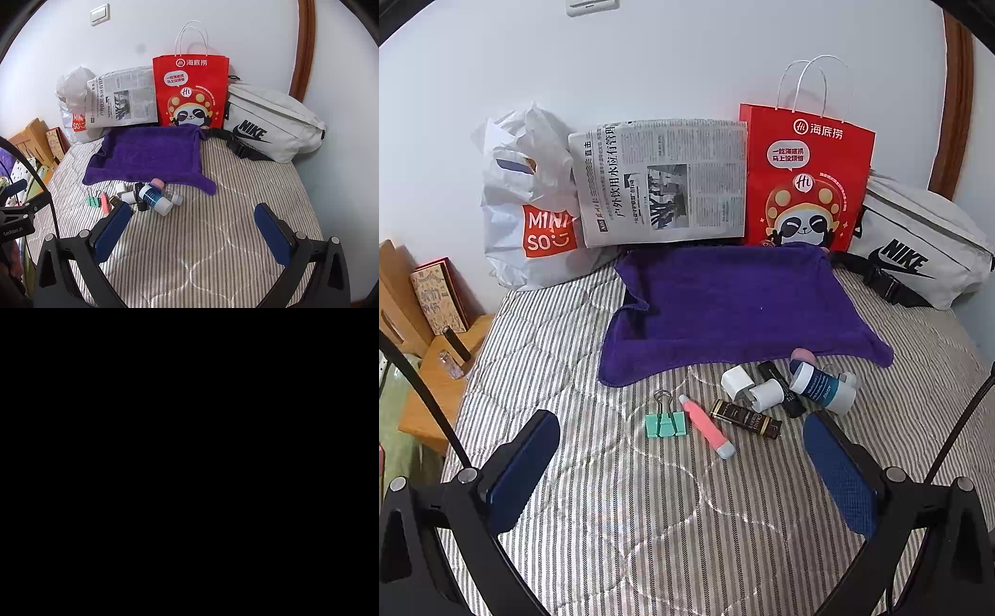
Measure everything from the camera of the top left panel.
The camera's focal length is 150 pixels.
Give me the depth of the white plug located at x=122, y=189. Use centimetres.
It's 33 centimetres away.

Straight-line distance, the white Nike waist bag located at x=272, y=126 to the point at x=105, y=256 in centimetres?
My estimate is 45 centimetres.

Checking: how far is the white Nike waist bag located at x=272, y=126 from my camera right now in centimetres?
About 37 centimetres from the camera.

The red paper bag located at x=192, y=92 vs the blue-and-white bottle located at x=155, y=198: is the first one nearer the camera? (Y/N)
N.

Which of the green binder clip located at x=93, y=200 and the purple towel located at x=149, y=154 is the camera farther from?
Looks like the purple towel.

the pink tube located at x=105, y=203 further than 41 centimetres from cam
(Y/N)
N.

